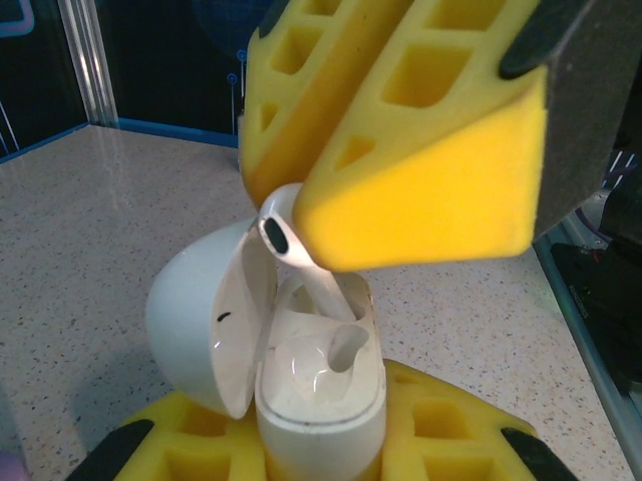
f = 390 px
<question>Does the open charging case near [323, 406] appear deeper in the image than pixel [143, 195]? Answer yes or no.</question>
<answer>no</answer>
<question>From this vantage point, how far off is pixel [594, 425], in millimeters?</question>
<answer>275 mm</answer>
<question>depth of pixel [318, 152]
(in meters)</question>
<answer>0.071 m</answer>
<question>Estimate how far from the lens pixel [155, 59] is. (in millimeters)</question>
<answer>661 mm</answer>
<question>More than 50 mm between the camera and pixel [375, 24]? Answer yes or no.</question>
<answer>yes</answer>
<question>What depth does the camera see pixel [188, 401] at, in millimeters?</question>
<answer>66 mm</answer>
